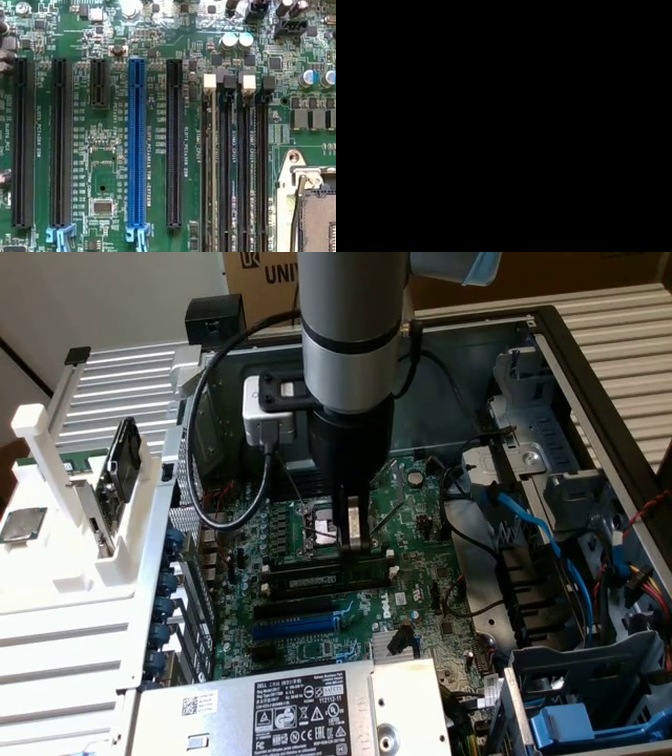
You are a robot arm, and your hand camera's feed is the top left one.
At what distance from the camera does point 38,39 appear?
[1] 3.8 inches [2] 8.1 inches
2
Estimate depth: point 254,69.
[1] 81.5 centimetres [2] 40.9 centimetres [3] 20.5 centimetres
3
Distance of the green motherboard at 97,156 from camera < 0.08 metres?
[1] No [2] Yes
1
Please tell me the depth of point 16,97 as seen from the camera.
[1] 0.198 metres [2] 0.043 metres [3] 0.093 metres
1
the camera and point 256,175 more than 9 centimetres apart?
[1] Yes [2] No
1
